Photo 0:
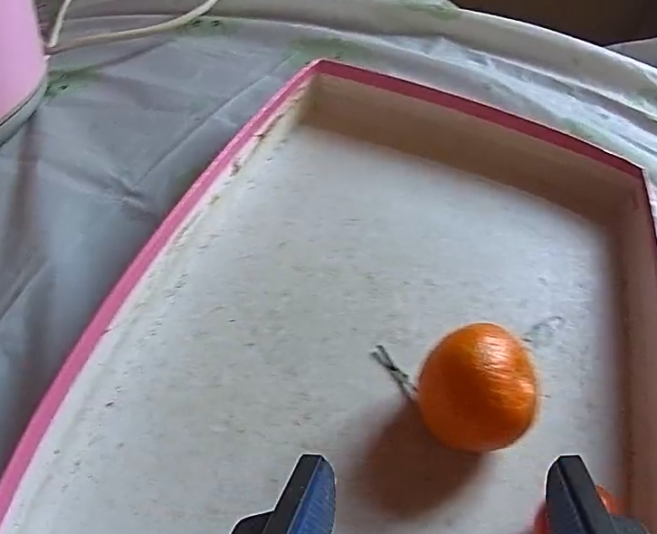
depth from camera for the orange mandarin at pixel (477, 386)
15.1 cm
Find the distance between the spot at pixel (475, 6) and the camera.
119.8 cm
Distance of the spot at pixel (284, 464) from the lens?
16.4 cm
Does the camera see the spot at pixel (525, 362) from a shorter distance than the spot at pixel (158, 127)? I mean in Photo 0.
Yes
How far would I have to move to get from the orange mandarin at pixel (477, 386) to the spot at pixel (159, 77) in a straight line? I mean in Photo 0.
27.7 cm
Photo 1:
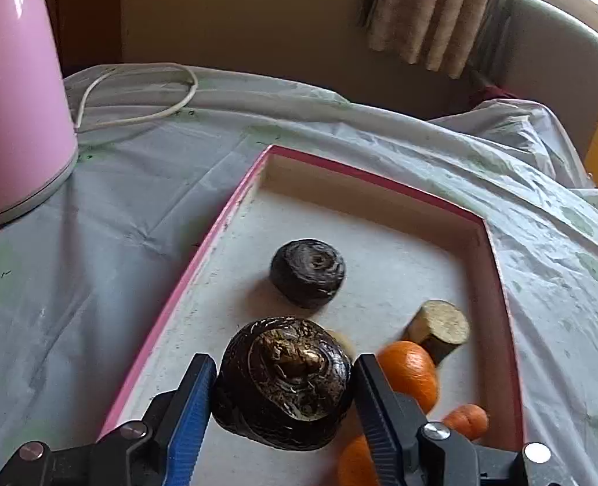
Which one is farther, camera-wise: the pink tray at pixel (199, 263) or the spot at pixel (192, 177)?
The spot at pixel (192, 177)
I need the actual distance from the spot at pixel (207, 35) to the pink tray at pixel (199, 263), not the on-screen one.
139.1 cm
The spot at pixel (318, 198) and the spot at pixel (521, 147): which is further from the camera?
The spot at pixel (521, 147)
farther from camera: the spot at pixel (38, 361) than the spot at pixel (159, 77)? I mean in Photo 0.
No
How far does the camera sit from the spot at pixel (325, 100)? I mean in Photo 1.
39.6 cm
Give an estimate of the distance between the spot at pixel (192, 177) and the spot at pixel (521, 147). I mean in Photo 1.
62.9 cm
